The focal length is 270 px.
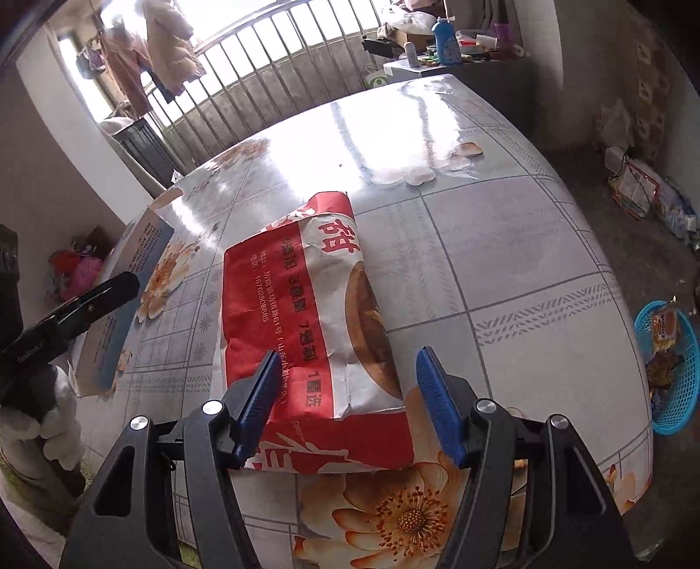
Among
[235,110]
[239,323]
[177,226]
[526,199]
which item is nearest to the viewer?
[239,323]

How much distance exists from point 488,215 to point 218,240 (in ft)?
0.861

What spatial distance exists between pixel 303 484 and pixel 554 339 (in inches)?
5.92

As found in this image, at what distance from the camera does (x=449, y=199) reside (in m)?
0.187

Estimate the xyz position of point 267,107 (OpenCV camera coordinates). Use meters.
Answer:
(-0.694, -1.565, 1.863)

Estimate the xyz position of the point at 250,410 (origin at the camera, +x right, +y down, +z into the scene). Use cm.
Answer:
(-3.2, 4.0, 7.9)

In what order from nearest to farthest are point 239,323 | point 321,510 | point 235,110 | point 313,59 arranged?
1. point 321,510
2. point 239,323
3. point 313,59
4. point 235,110

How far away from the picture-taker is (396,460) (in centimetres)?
9.8

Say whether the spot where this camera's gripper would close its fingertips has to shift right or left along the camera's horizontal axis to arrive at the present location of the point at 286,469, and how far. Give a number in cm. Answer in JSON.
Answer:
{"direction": "left", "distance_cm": 3.2}

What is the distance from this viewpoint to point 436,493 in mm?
90

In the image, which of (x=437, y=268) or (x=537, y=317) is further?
(x=437, y=268)

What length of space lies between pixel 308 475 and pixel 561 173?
1.217 metres

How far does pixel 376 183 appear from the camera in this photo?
0.227m

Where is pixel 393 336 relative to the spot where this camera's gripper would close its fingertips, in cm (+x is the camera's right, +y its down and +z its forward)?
(2.4, -1.1, 1.5)

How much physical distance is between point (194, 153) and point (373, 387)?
282.7 centimetres

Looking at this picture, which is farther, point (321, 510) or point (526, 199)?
point (526, 199)

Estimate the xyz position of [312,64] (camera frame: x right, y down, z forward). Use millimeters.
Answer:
(-283, -1813, 1601)

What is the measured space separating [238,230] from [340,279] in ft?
0.587

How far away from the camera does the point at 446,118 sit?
264mm

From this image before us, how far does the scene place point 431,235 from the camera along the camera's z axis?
0.174 m

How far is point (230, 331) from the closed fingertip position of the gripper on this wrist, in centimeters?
7.0

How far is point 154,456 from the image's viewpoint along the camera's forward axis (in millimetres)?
52

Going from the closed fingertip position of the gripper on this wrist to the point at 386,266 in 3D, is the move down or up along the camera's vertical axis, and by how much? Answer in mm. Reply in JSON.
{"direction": "up", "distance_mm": 51}

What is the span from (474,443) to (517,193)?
0.609 ft

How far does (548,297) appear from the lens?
0.398 feet

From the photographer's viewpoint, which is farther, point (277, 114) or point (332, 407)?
point (277, 114)

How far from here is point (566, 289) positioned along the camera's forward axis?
119mm
